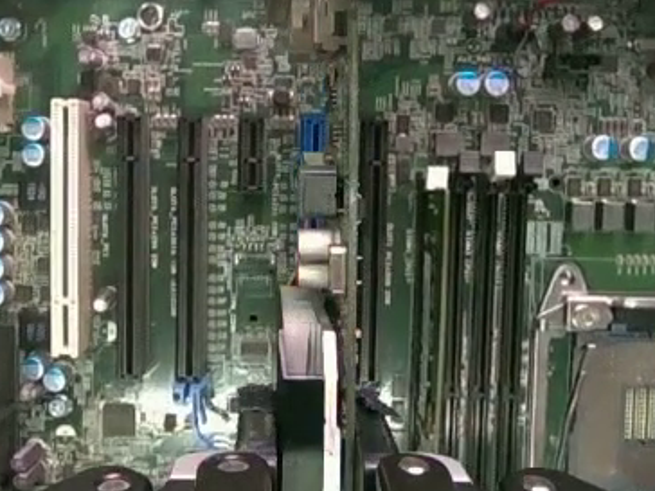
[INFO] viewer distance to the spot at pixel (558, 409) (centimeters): 26
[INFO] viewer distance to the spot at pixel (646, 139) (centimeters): 24
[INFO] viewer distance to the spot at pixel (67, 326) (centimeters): 23
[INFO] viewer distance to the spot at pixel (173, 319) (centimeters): 25
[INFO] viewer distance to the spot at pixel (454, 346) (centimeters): 25
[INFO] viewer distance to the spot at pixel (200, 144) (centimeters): 24
